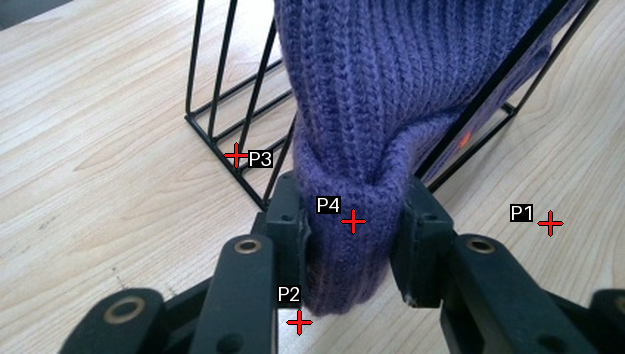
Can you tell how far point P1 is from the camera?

200 millimeters

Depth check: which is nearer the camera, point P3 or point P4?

point P4

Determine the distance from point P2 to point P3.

107 millimeters

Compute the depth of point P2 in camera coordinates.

175 millimeters

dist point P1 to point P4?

188 millimeters

